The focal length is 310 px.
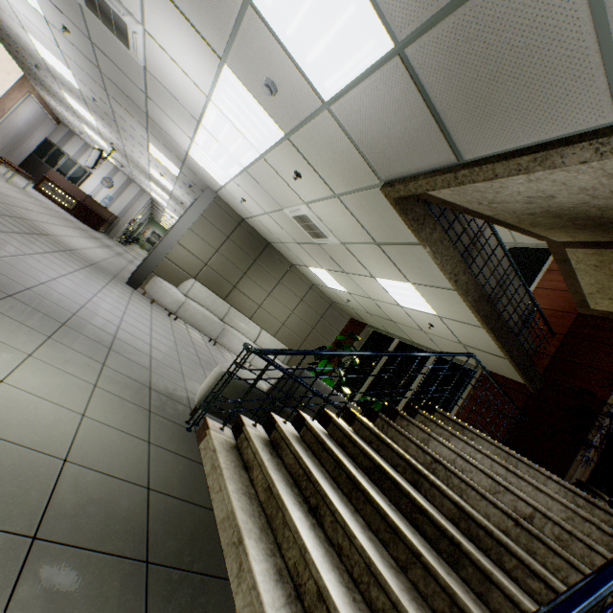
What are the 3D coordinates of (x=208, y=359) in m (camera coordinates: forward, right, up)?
(6.25, -2.00, -1.08)

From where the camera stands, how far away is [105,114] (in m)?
8.58

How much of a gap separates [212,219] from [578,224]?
24.9 feet

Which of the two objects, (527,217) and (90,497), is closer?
(90,497)

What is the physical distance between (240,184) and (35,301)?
431 centimetres

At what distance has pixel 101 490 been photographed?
1657 mm

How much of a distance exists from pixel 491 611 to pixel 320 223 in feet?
16.2

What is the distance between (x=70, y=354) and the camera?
8.96ft

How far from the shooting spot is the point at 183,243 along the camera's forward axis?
814cm

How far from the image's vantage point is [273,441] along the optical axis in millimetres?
3045

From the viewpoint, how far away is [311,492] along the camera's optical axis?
2.37 meters

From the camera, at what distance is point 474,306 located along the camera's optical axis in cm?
439

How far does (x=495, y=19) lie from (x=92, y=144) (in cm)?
1880

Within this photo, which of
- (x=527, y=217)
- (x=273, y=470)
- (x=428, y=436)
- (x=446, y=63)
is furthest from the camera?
(x=527, y=217)

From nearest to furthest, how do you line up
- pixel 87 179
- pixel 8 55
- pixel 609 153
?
pixel 609 153
pixel 8 55
pixel 87 179

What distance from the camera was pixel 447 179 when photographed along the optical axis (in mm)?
2688

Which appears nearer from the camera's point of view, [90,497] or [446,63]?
[90,497]

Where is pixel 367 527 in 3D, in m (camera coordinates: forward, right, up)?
(2.18, 0.43, -1.57)

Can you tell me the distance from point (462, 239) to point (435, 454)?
3.05 meters

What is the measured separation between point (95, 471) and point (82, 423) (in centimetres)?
43

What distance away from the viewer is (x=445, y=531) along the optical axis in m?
2.10

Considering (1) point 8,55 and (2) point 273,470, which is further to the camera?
(1) point 8,55

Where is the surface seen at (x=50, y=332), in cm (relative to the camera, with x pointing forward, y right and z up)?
(285, -238, -24)
